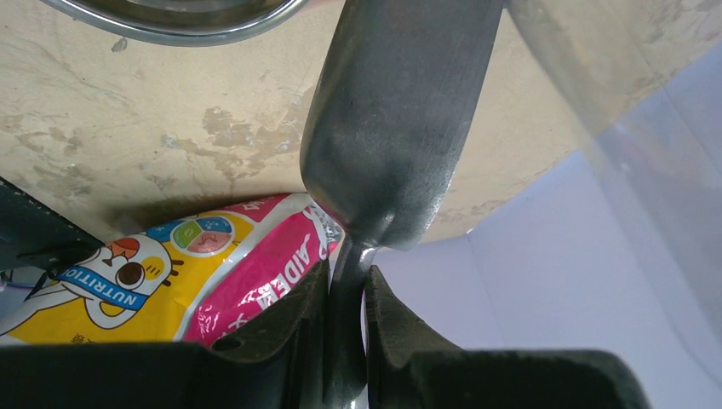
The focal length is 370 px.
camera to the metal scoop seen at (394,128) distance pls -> 9.0 centimetres
